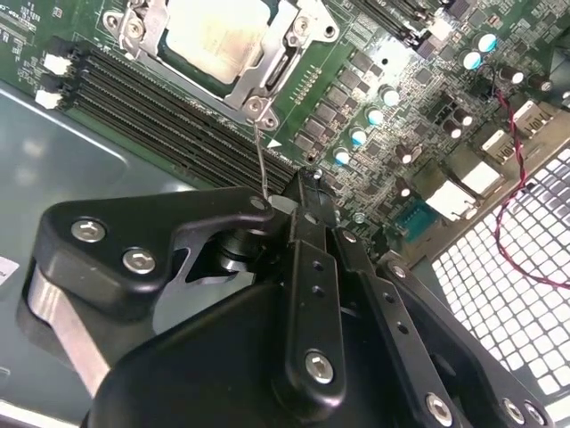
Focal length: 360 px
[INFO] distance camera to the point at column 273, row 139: 21 cm
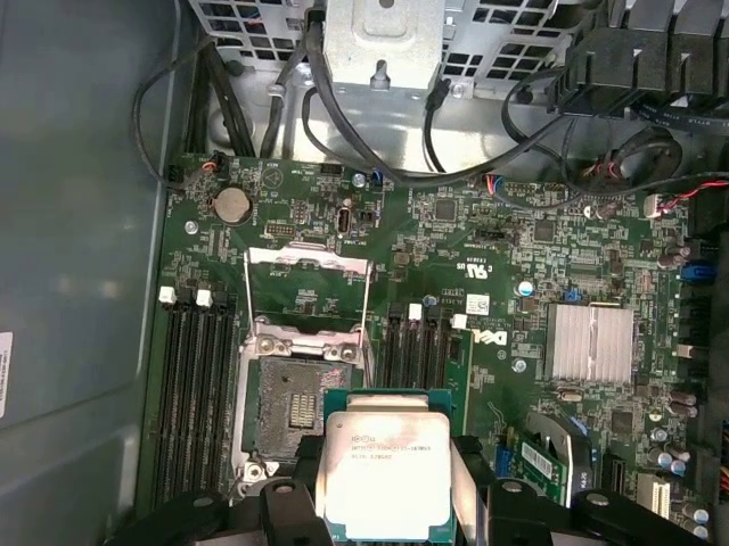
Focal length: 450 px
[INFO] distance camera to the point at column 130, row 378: 24 cm
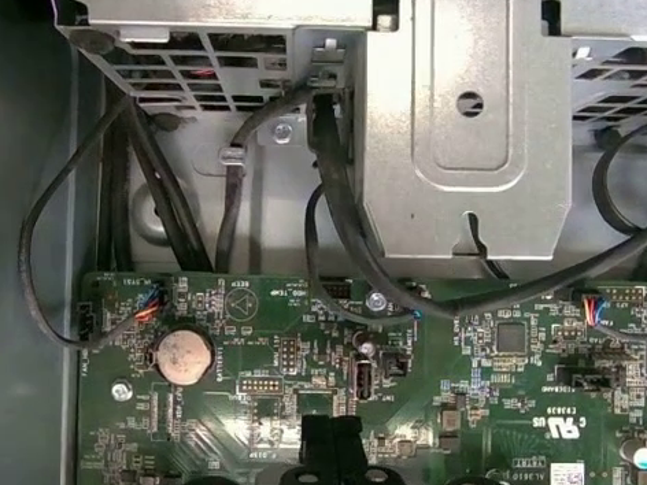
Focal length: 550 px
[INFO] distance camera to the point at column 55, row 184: 17 cm
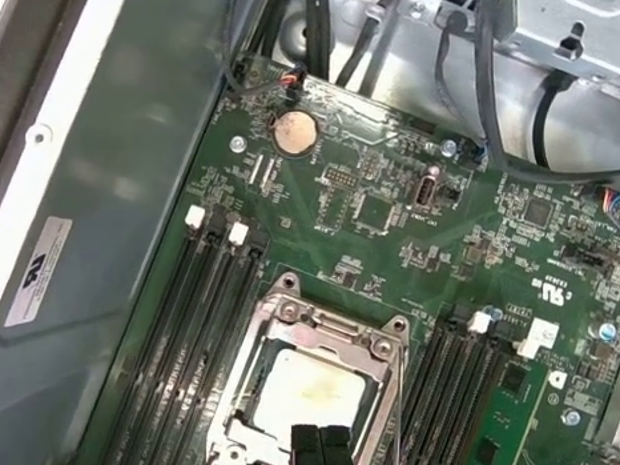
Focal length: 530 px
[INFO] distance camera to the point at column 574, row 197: 26 cm
